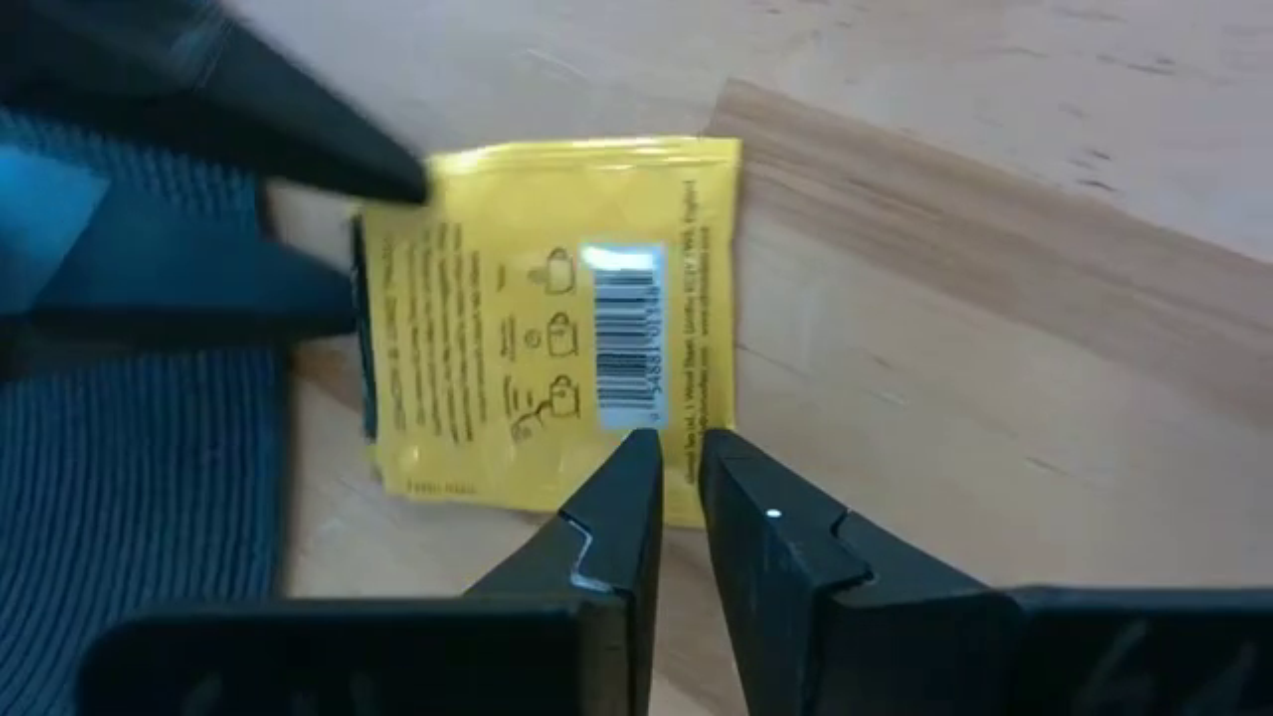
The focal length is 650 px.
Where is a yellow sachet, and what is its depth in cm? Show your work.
Position in the image: (549, 281)
Opposite edges: (542, 510), (550, 144)
Span in the image = √((550 − 542)² + (510 − 144)²) = 366 px
Actual span ≈ 6.2 cm
Depth = focal length × actual span ÷ span in the image = 650 × 6.2 ÷ 366 = 11.0 cm
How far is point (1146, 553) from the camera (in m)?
0.08
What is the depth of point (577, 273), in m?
0.10
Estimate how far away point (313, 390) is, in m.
0.13
